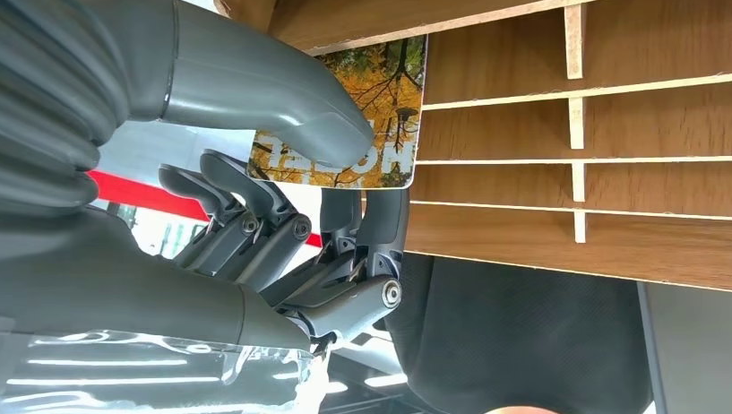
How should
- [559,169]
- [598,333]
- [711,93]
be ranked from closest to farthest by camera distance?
[711,93] → [559,169] → [598,333]

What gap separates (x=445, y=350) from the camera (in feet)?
1.655

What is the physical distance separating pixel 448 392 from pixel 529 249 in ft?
1.284

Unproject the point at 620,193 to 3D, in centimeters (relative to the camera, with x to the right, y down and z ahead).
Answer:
(8.5, -0.5, 13.4)

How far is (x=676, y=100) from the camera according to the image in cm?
11.2

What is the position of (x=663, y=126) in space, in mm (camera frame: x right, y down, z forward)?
(83, -23, 112)

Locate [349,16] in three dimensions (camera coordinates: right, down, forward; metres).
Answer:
(-0.005, -0.059, 0.124)

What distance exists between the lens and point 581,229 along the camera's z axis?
0.150 meters

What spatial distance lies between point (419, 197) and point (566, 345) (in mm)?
375

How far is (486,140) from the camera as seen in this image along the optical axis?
0.460ft

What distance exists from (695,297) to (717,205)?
0.051m

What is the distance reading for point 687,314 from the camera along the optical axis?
0.150 metres

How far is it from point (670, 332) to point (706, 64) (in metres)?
0.107

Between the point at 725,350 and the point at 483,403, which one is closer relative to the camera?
the point at 725,350

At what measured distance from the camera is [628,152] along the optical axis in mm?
115

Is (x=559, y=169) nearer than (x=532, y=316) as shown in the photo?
Yes

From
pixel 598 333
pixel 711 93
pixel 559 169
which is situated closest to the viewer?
pixel 711 93

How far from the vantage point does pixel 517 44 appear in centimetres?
11.9

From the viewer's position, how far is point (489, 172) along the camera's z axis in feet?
0.525

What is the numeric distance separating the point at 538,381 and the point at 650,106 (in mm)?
419

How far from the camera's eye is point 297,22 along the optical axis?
5.32 inches

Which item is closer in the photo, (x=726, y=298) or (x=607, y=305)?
(x=726, y=298)

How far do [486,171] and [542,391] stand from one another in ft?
1.279
